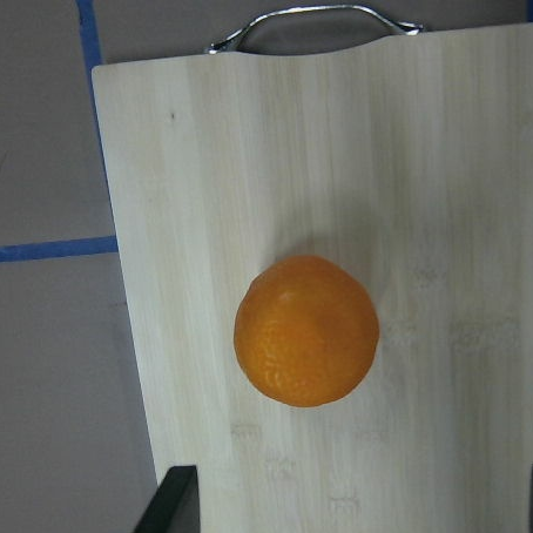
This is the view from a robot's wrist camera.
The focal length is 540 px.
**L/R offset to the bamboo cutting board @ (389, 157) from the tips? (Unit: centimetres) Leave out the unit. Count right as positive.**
2.4

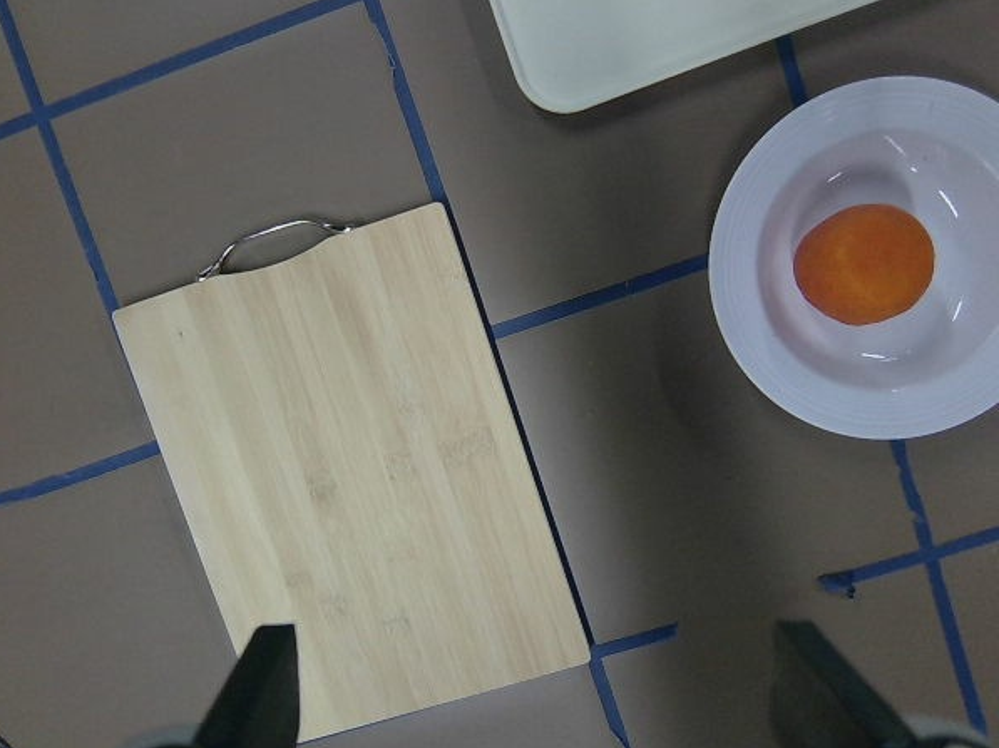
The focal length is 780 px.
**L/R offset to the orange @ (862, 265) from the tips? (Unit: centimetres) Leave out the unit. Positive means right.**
21.5

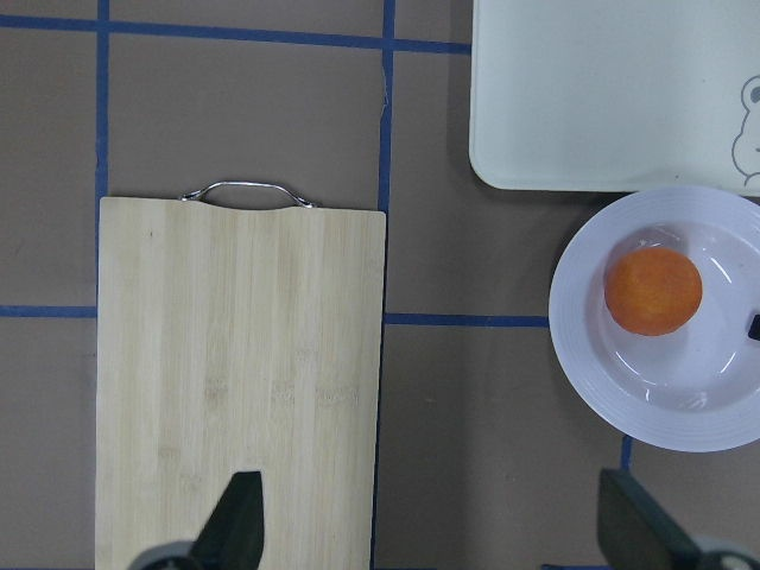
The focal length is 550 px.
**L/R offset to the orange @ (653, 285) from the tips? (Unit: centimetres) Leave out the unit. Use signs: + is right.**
21.4

